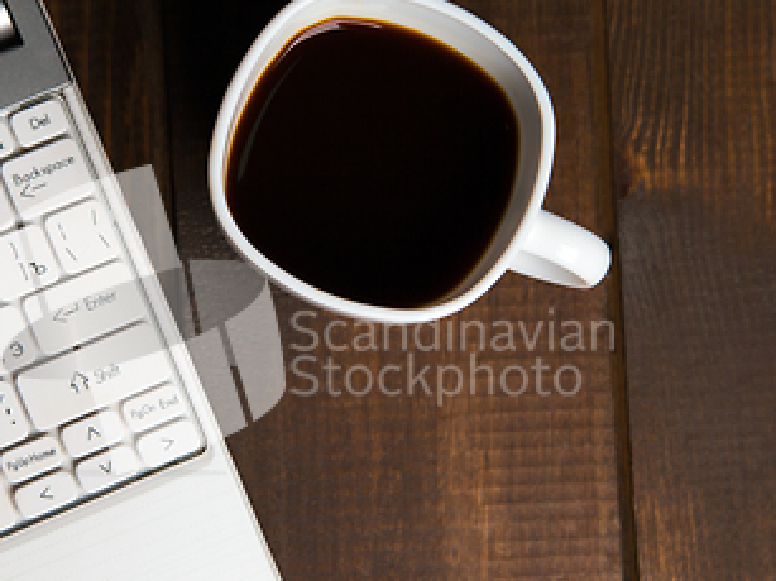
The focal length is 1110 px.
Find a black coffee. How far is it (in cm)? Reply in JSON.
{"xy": [372, 162], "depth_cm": 28.7}
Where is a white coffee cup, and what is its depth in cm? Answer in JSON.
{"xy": [532, 178], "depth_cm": 26.2}
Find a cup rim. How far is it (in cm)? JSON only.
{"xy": [241, 97], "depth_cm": 25.4}
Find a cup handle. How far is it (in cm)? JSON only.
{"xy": [562, 253], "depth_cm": 26.5}
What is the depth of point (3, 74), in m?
0.278
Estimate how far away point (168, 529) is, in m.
0.285
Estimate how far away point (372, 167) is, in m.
0.287
